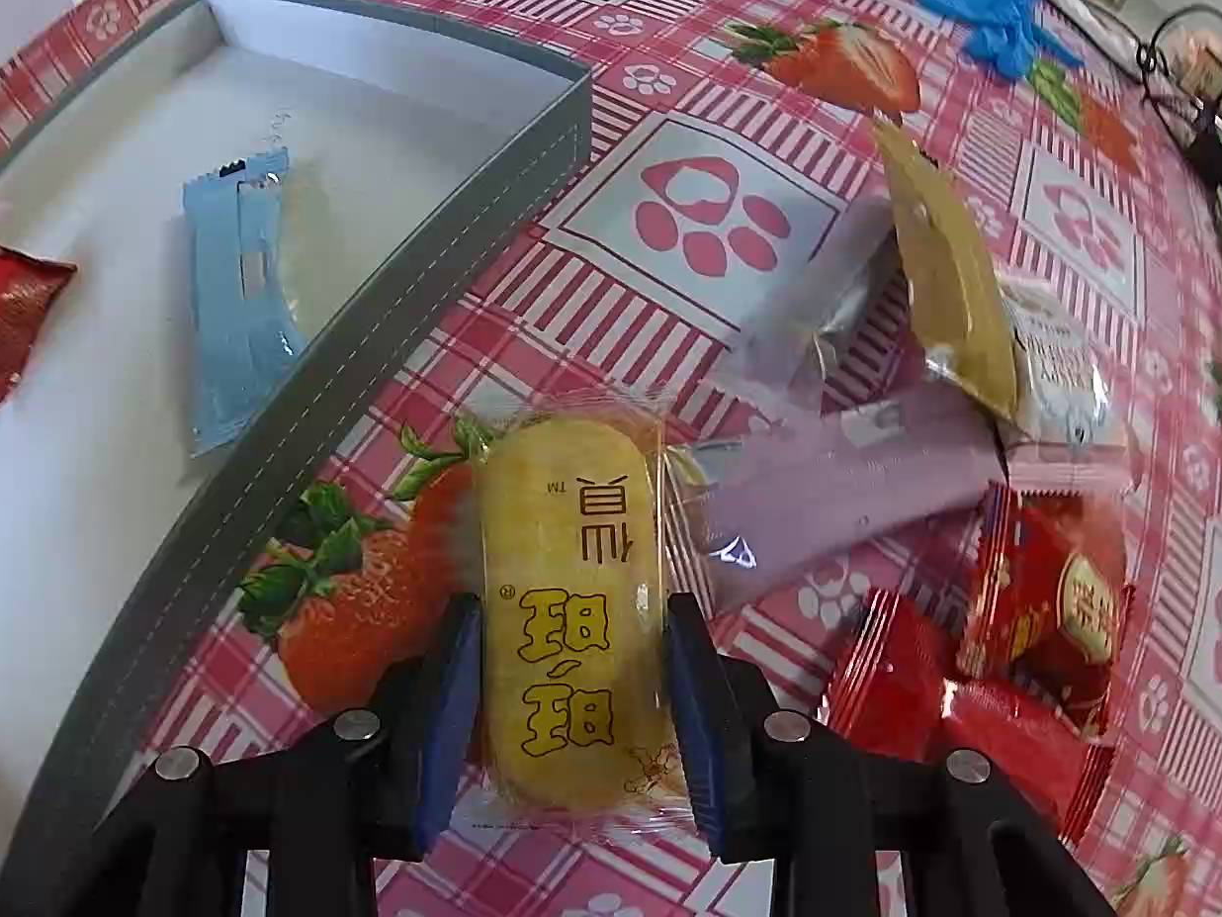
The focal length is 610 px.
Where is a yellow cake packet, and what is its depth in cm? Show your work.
Pixel: (567, 550)
Edges: (485, 618), (661, 609)
Apparent size = √((661 − 485)² + (618 − 609)²) = 176 px
Actual size ≈ 3.3 cm
Distance = focal length × actual size ÷ apparent size = 610 × 3.3 ÷ 176 = 11.4 cm
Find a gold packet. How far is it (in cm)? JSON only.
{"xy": [951, 293], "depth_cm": 12.5}
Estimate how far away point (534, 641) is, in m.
0.111
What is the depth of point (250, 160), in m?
0.155
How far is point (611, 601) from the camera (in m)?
0.112
